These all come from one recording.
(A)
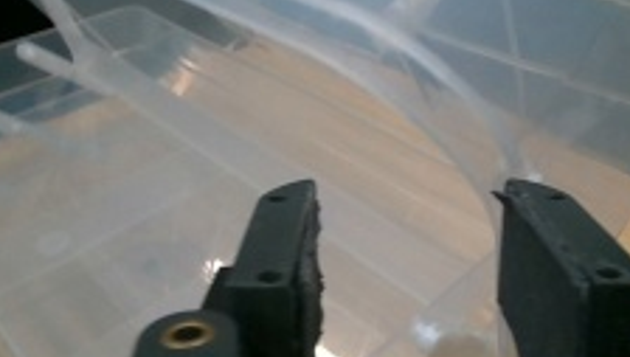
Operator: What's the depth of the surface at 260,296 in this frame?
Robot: About 7.4cm from the camera.
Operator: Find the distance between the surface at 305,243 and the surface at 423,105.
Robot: ~3.8cm
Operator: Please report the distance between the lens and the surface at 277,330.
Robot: I'd estimate 7.5cm.
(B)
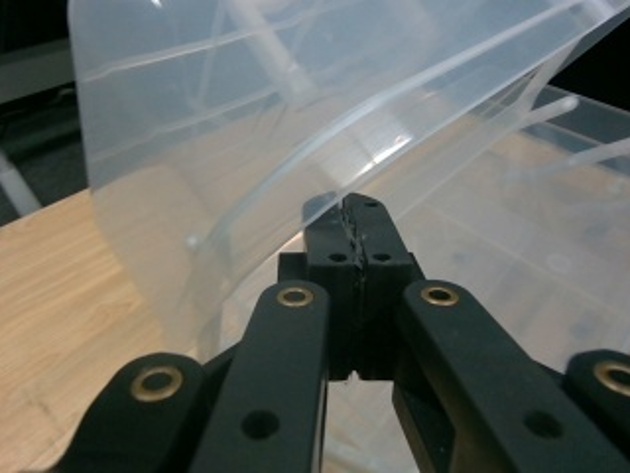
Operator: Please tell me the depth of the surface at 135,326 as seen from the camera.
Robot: Close to 35.8cm.
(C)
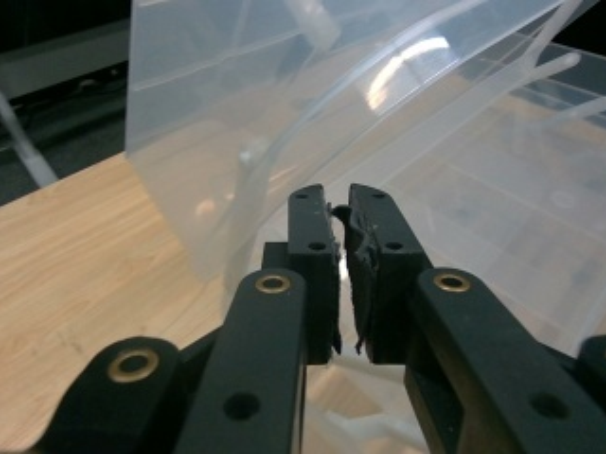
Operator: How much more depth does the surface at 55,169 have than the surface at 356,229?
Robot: by 144.1cm
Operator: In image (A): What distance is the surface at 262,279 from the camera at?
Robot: 7.7cm from the camera.
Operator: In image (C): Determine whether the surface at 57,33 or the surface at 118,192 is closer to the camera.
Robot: The surface at 118,192 is closer.
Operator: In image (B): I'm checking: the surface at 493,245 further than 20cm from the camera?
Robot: Yes
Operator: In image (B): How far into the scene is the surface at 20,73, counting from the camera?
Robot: It's roughly 141.2cm from the lens.
